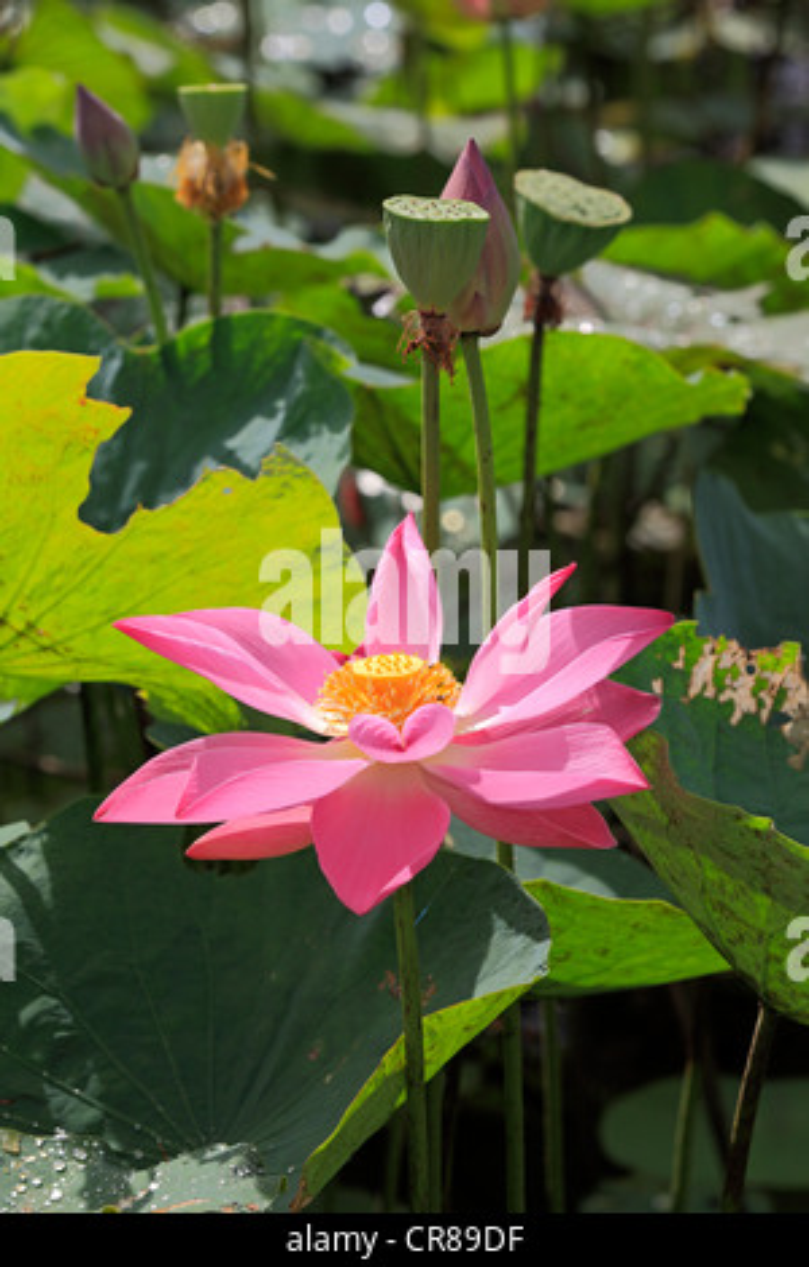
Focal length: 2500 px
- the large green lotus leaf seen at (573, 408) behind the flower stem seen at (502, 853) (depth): 29.3 cm.
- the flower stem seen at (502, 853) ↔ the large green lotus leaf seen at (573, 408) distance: 37.2 cm.
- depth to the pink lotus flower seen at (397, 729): 97.1 cm.
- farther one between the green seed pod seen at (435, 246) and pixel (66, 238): Pixel (66, 238).
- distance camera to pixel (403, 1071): 99.7 cm.
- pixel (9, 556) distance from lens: 111.3 cm.
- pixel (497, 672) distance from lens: 98.4 cm.
